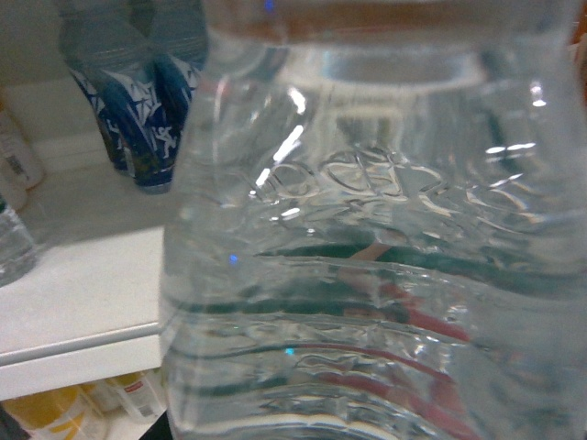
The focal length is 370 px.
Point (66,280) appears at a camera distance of 33.2 centimetres.
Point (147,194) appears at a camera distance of 44.6 centimetres.
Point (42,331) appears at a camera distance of 28.4 centimetres.
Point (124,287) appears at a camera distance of 31.6 centimetres.
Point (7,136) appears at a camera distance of 44.4 centimetres.
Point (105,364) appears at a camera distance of 27.7 centimetres.
